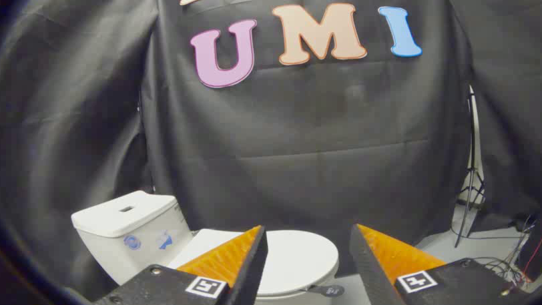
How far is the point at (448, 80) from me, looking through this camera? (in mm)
643
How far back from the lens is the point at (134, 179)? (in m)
0.711
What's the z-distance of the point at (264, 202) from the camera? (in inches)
32.7
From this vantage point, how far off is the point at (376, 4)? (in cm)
67.2
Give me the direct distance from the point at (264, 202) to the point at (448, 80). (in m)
0.992
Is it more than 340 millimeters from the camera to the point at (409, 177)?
yes
